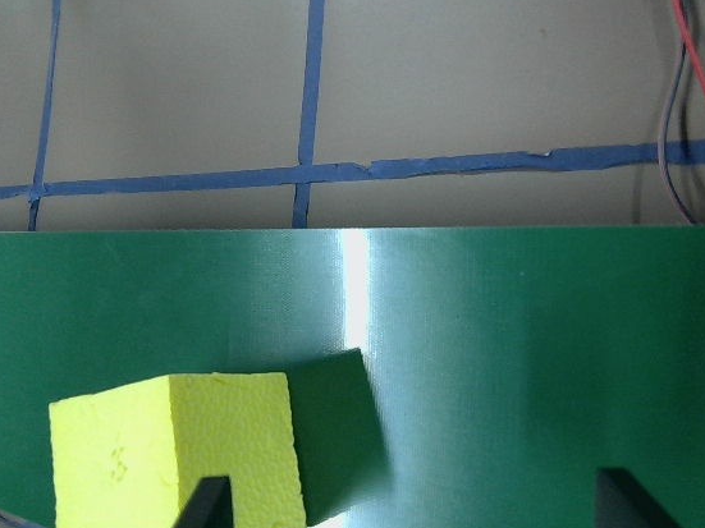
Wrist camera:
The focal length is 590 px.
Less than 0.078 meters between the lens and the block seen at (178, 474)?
no
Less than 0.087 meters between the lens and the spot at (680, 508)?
no
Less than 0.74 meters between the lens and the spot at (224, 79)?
yes
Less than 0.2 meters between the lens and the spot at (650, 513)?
yes
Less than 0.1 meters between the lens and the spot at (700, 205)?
no
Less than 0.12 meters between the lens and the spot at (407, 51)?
no
